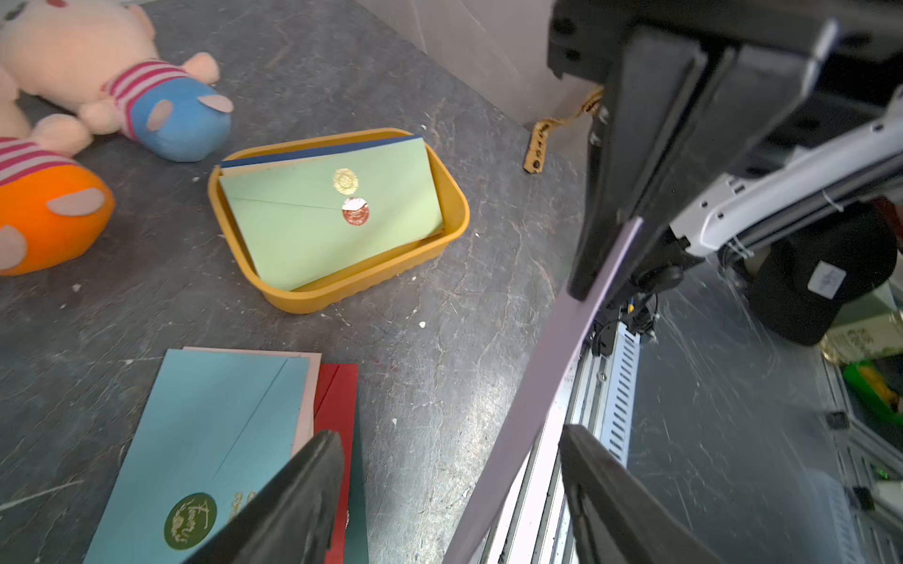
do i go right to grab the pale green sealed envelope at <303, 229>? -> No
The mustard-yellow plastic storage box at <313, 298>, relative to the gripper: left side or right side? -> Left
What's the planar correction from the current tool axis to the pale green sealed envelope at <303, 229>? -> 14.8cm to the left / 2.2cm down
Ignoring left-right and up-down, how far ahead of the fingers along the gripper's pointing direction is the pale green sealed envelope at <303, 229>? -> 24.1cm
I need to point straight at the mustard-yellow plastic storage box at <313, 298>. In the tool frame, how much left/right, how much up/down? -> 12.0cm to the left / 5.8cm down
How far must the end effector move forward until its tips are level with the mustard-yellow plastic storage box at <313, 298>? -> 17.4cm
